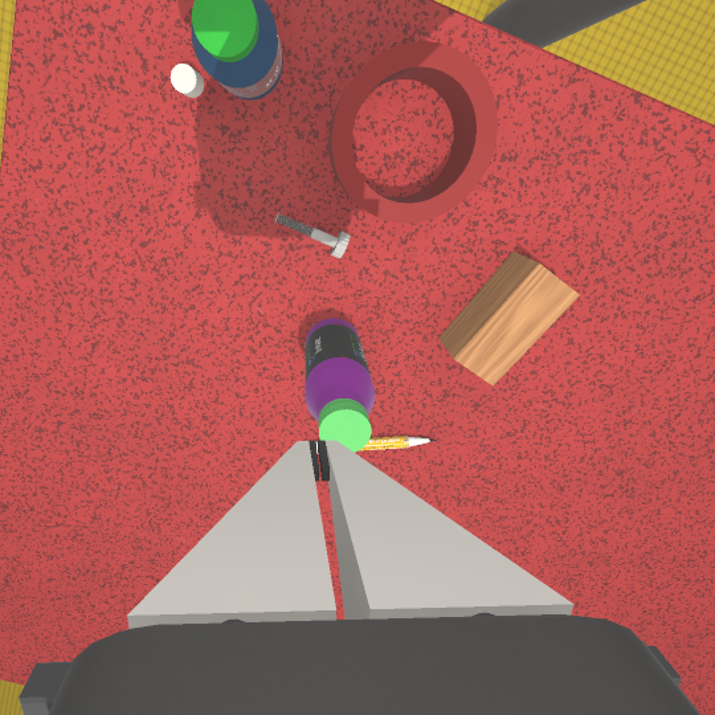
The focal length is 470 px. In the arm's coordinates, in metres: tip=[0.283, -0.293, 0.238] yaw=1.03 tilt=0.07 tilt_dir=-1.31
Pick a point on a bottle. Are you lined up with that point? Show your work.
Bottle: pixel (338, 383)
Going straight down, the gripper lands at: (310, 267)
Error right in the picture ≈ 0.017 m
Error up in the picture ≈ -0.047 m
Picture right, in the arm's axes = (cos(yaw), sin(yaw)) = (cos(1.03), sin(1.03)) = (0.515, 0.857)
Picture up, in the arm's axes = (-sin(yaw), cos(yaw)) = (-0.857, 0.515)
Move = error right · picture right + error up · picture up = 0.017 · (0.515, 0.857) + (-0.047) · (-0.857, 0.515) = (0.049, -0.010) m
Target = tip + move = (0.283, -0.293) + (0.049, -0.010) = (0.332, -0.303) m
Distance to move = √(0.049² + (-0.010)²) = 0.050 m
Lined up (within 0.02 m)? 0.050 ≥ 0.02, so no
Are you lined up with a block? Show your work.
Block: pixel (506, 317)
Going straight down, the gripper lands at: (310, 267)
Error right in the picture ≈ 0.141 m
Error up in the picture ≈ -0.026 m
Picture right, in the arm's axes = (cos(yaw), sin(yaw)) = (cos(1.03), sin(1.03)) = (0.515, 0.857)
Picture up, in the arm's axes = (-sin(yaw), cos(yaw)) = (-0.857, 0.515)
Move = error right · picture right + error up · picture up = 0.141 · (0.515, 0.857) + (-0.026) · (-0.857, 0.515) = (0.095, 0.107) m
Target = tip + move = (0.283, -0.293) + (0.095, 0.107) = (0.378, -0.186) m
Distance to move = √(0.095² + 0.107²) = 0.143 m
Lined up (within 0.02 m)? 0.143 ≥ 0.02, so no
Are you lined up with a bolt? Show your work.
Bolt: pixel (318, 235)
Going straight down, the gripper lands at: (310, 267)
Error right in the picture ≈ 0.006 m
Error up in the picture ≈ 0.027 m
Picture right, in the arm's axes = (cos(yaw), sin(yaw)) = (cos(1.03), sin(1.03)) = (0.515, 0.857)
Picture up, in the arm's axes = (-sin(yaw), cos(yaw)) = (-0.857, 0.515)
Move = error right · picture right + error up · picture up = 0.006 · (0.515, 0.857) + 0.027 · (-0.857, 0.515) = (-0.020, 0.019) m
Target = tip + move = (0.283, -0.293) + (-0.020, 0.019) = (0.263, -0.274) m
Distance to move = √((-0.020)² + 0.019²) = 0.028 m
Lined up (within 0.02 m)? 0.028 ≥ 0.02, so no
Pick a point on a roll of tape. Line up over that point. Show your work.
Roll of tape: pixel (464, 110)
Going straight down, the gripper lands at: (310, 267)
Error right in the picture ≈ 0.097 m
Error up in the picture ≈ 0.107 m
Picture right, in the arm's axes = (cos(yaw), sin(yaw)) = (cos(1.03), sin(1.03)) = (0.515, 0.857)
Picture up, in the arm's axes = (-sin(yaw), cos(yaw)) = (-0.857, 0.515)
Move = error right · picture right + error up · picture up = 0.097 · (0.515, 0.857) + 0.107 · (-0.857, 0.515) = (-0.042, 0.138) m
Target = tip + move = (0.283, -0.293) + (-0.042, 0.138) = (0.241, -0.155) m
Distance to move = √((-0.042)² + 0.138²) = 0.144 m
Already lined up (within 0.02 m)? 0.144 ≥ 0.02, so no
